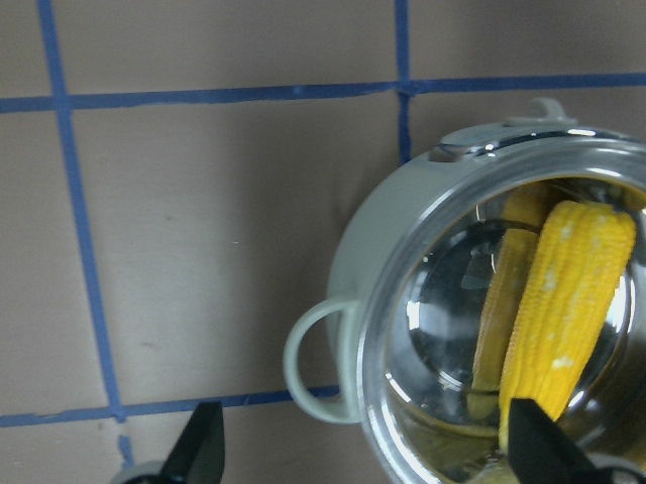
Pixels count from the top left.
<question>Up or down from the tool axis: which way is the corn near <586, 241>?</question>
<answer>up</answer>
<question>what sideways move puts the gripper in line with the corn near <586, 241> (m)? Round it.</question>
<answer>0.15 m right</answer>
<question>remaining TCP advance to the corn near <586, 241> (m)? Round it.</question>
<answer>0.14 m</answer>
